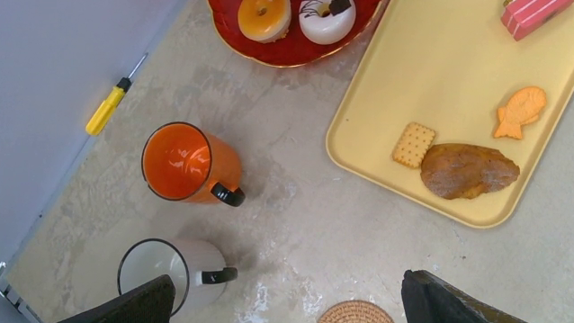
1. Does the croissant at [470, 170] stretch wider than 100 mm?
No.
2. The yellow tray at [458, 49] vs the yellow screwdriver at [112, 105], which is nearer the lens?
The yellow tray.
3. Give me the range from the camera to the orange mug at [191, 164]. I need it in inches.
19 in.
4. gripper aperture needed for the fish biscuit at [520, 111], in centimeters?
3 cm.
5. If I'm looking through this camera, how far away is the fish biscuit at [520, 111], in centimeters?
40 cm.
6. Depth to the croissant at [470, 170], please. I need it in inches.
16 in.
